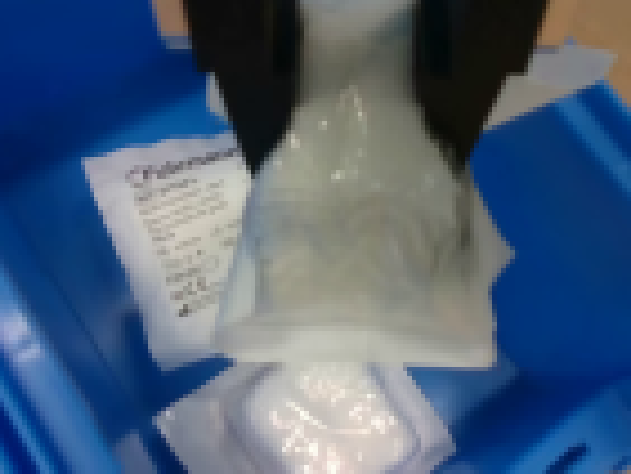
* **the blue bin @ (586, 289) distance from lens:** 19 centimeters
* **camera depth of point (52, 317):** 19 centimeters
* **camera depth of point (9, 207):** 26 centimeters
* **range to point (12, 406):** 14 centimeters
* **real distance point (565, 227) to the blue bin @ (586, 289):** 2 centimeters
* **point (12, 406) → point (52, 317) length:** 6 centimeters
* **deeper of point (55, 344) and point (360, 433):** point (360, 433)
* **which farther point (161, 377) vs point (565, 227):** point (161, 377)
